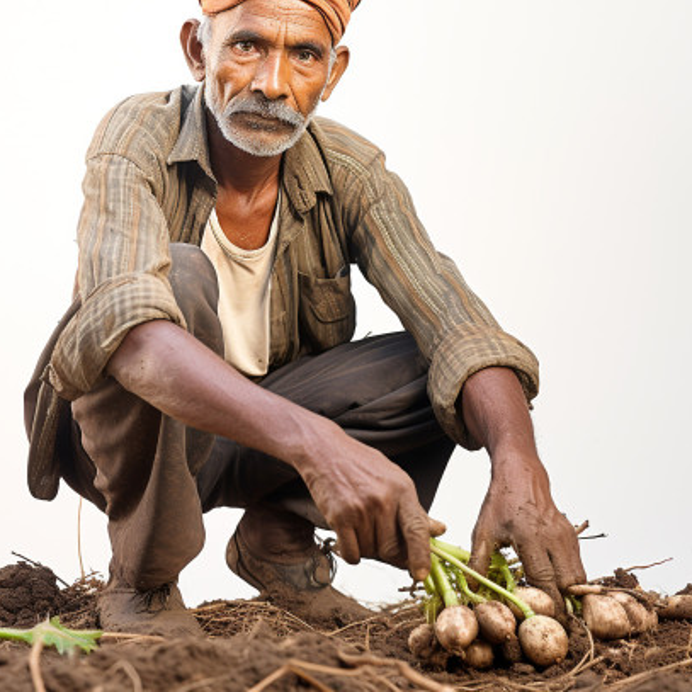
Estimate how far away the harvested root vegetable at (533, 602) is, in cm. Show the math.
Edge pixels: (509, 604), (554, 604)
True size ≈ 9.6 cm
Size in the image = 554 − 509 = 45 px
Focal length ≈ 1260 px
Distance = focal length × true size / size in the image = 1260 × 9.6 / 45 = 268.8 cm
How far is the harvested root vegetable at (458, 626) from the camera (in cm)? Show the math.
Edge pixels: (456, 604), (456, 652)
True size ≈ 9.5 cm
Size in the image = 652 − 604 = 48 px
Distance = focal length × true size / size in the image = 1260 × 9.5 / 48 = 249.4 cm
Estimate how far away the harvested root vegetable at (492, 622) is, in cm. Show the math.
Edge pixels: (495, 600), (495, 644)
True size ≈ 8.8 cm
Size in the image = 644 − 600 = 44 px
Distance = focal length × true size / size in the image = 1260 × 8.8 / 44 = 252.0 cm
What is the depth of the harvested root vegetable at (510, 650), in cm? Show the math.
Edge pixels: (511, 636), (518, 662)
True size ≈ 5.6 cm
Size in the image = √((518 − 511)² + (662 − 636)²) = 27 px
Distance = focal length × true size / size in the image = 1260 × 5.6 / 27 = 261.3 cm
